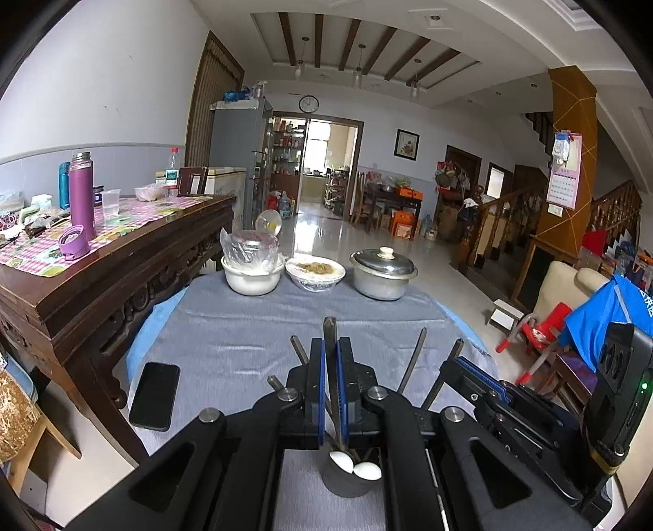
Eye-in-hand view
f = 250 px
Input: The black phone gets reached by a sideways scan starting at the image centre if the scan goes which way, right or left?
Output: left
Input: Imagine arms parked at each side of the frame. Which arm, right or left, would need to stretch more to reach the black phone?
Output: right
